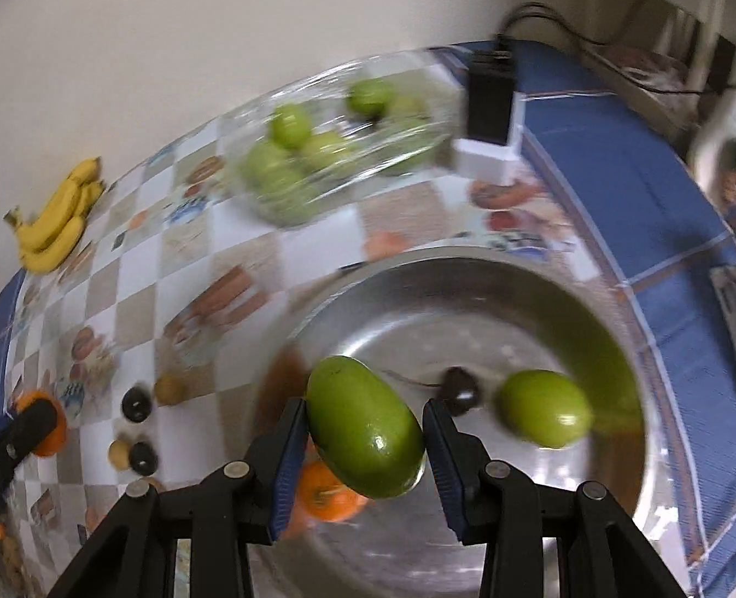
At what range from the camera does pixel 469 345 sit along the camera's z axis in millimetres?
198

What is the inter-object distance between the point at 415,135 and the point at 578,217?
0.14m

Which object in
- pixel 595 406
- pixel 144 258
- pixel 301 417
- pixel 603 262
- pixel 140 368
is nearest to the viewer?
pixel 301 417

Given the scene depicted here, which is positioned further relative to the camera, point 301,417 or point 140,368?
point 140,368

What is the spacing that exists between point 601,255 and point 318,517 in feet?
0.84

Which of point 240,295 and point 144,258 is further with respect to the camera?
point 144,258

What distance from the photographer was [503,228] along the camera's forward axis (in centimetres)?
22.9

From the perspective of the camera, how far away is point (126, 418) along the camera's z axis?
8.12 inches

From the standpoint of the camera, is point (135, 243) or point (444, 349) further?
point (135, 243)

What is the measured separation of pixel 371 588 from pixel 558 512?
149 millimetres

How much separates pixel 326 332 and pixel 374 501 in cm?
10.6

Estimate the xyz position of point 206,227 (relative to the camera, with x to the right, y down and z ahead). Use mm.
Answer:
(-154, -71, 292)

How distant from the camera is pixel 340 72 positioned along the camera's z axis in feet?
0.91

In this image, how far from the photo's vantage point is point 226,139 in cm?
35.2

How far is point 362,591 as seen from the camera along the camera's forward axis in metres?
0.14

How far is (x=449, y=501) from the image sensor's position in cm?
7.6

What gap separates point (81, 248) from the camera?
14.07 inches

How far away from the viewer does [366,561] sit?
0.15 metres

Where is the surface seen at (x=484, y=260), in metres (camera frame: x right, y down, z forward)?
(0.068, -0.023, 0.188)

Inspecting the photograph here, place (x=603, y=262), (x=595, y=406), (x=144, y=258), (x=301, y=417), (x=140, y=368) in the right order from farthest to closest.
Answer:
(x=144, y=258) > (x=140, y=368) > (x=603, y=262) > (x=595, y=406) > (x=301, y=417)

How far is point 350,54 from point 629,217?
387mm

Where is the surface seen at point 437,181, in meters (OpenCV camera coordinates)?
(0.056, -0.096, 0.259)

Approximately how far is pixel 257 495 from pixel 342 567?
13.8 cm
